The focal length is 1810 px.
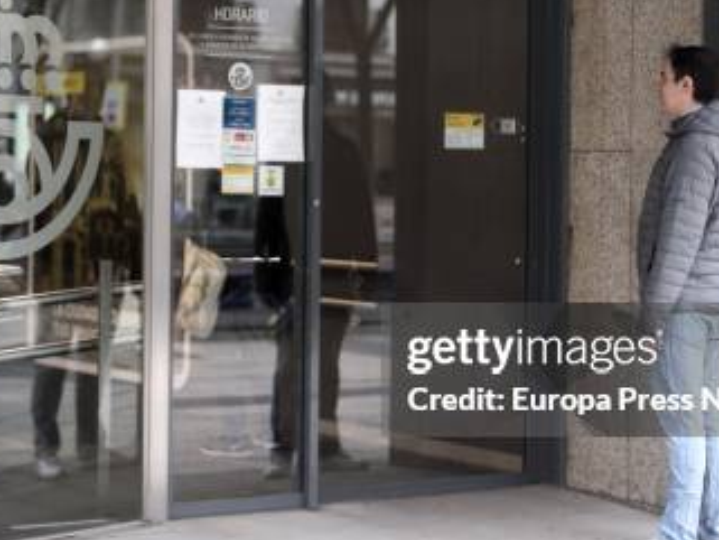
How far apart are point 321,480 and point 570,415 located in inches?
49.2

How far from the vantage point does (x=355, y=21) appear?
852 centimetres

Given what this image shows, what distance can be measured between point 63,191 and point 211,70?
0.87 meters

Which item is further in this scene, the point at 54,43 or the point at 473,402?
the point at 473,402

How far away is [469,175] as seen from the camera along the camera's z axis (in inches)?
342

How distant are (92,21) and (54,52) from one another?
40 centimetres

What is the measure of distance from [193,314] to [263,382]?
0.50m

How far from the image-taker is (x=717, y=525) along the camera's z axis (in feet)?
23.9

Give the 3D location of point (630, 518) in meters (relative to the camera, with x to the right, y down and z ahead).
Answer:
(1.19, 1.09, 8.07)

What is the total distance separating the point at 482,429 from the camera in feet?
29.1

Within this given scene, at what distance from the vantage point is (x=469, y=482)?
866cm

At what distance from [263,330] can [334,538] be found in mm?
1041

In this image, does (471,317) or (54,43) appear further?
(471,317)

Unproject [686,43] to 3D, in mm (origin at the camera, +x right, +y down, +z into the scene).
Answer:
(1409, -977, 7880)

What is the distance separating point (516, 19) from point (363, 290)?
1485 millimetres

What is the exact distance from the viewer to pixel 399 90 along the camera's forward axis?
8.79 m

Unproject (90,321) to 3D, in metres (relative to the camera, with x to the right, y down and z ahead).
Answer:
(-1.15, 0.22, 7.68)

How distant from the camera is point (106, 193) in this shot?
7.55 m

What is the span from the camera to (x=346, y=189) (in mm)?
8378

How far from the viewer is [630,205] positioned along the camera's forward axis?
8.24 metres
